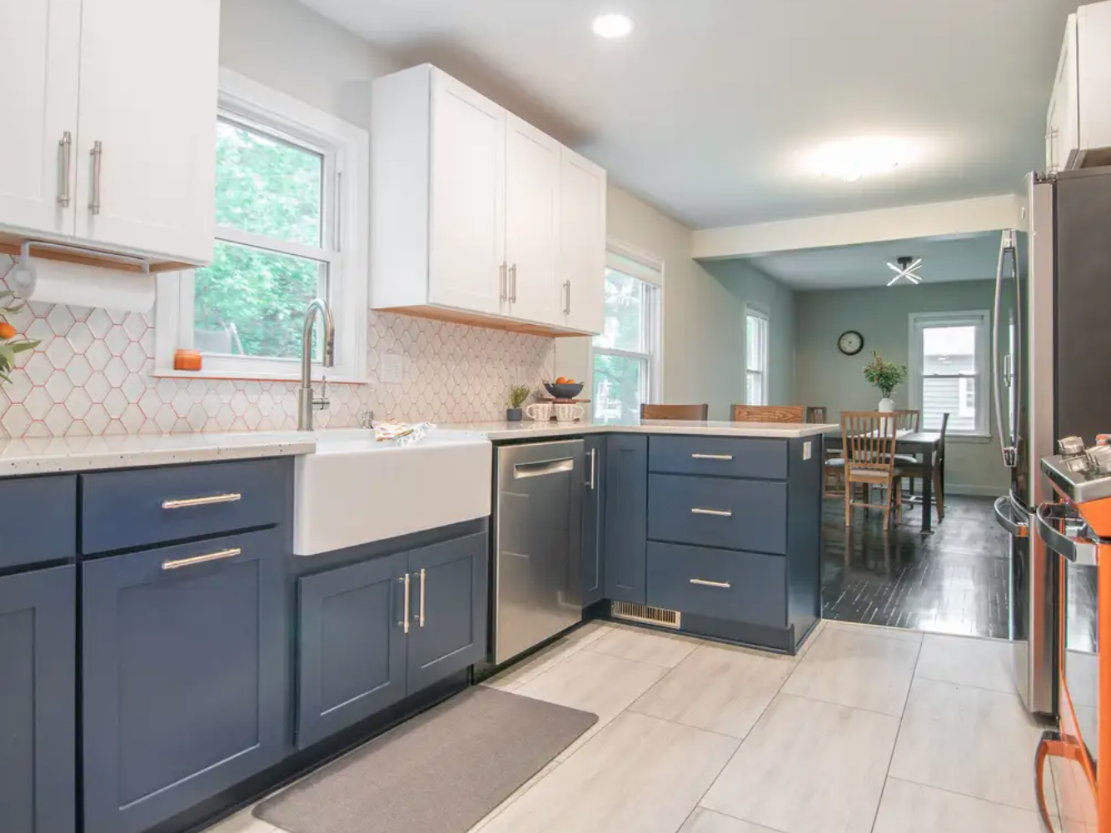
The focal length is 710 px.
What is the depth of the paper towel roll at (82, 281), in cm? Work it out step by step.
Edge pixels: (10, 276), (155, 292)
True span ≈ 37.4 cm
Span in pixels = √((155 − 10)² + (292 − 276)²) = 146 px
Depth = focal length × true span / span in pixels = 710 × 37.4 / 146 = 181.9 cm
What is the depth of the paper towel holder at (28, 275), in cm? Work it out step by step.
Edge pixels: (12, 279), (147, 258)
True span ≈ 33.5 cm
Span in pixels = √((147 − 12)² + (279 − 258)²) = 137 px
Depth = focal length × true span / span in pixels = 710 × 33.5 / 137 = 173.6 cm
